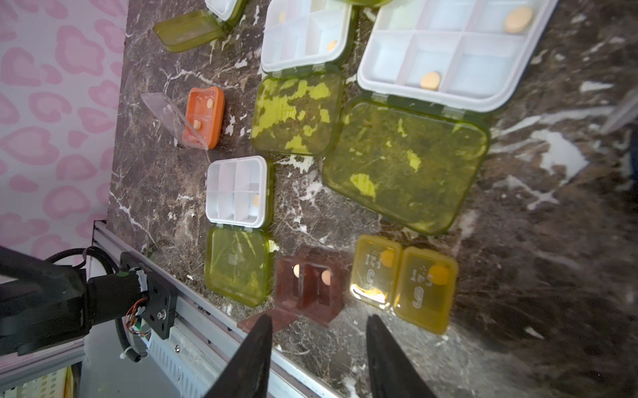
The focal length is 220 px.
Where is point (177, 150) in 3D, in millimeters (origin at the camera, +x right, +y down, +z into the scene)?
(-210, -69, 338)

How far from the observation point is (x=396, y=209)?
0.521 ft

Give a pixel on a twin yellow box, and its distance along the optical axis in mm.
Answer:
(400, 282), 133 mm

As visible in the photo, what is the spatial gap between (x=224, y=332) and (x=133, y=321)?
18.8 cm

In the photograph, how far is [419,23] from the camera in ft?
0.452

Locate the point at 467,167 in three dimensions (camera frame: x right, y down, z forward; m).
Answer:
(0.092, -0.019, 0.137)

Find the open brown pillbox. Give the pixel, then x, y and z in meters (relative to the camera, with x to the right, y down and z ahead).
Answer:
[307,282], at (-0.007, 0.061, 0.177)

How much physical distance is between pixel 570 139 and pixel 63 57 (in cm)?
79.2

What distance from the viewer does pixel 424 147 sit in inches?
5.92

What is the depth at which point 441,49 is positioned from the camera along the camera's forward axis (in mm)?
136

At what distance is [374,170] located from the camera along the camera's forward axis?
0.168 m

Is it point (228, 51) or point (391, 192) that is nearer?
point (391, 192)

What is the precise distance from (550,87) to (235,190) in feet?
0.782

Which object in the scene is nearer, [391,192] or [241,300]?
[391,192]

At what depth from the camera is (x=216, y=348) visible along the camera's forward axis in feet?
0.877

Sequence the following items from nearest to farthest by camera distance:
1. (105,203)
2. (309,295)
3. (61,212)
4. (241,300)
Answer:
(309,295) < (241,300) < (61,212) < (105,203)

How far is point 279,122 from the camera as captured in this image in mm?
223

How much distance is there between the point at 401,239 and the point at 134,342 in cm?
44.9

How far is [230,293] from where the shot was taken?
24.7 centimetres
